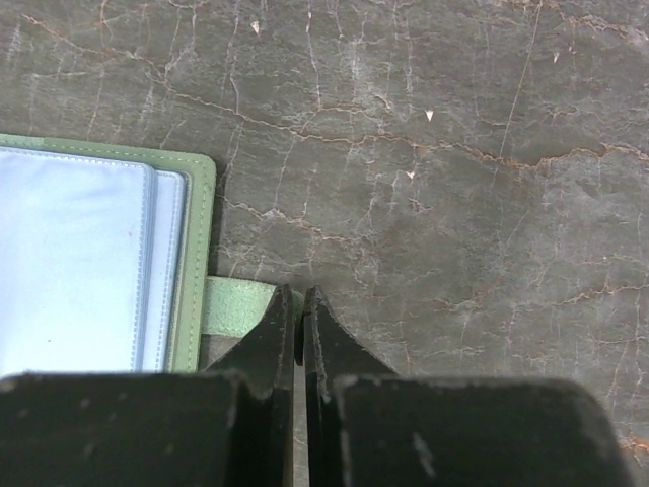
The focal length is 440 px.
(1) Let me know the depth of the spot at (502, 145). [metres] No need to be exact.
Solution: ~0.18 metres
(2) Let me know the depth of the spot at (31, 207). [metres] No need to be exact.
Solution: ~0.14 metres
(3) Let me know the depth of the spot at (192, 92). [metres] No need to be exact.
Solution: ~0.15 metres
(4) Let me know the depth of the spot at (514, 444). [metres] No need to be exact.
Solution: ~0.03 metres
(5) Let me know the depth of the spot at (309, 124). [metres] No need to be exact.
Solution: ~0.16 metres
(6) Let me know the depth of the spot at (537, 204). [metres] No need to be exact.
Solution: ~0.18 metres
